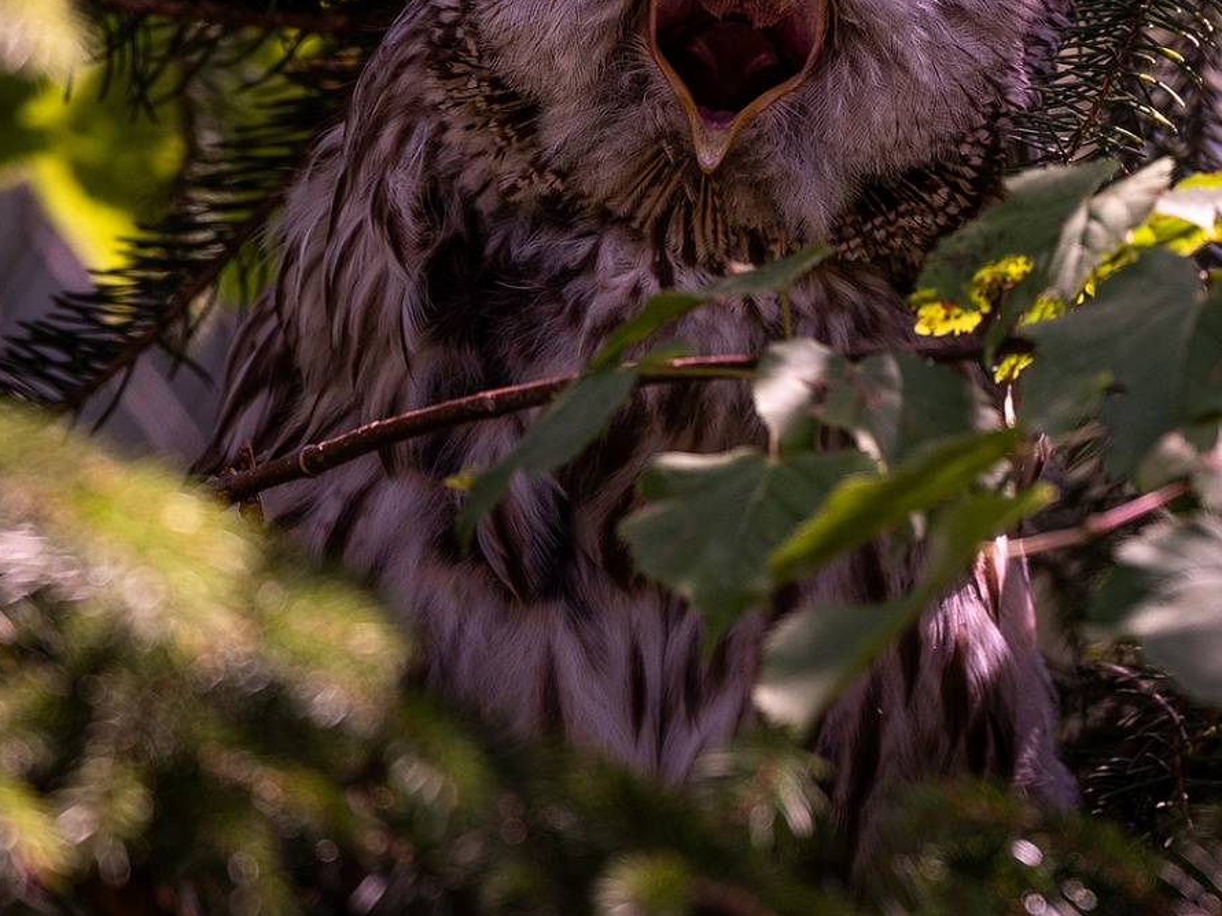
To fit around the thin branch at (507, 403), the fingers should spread 0.5 cm.
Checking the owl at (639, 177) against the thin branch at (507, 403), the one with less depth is the thin branch.
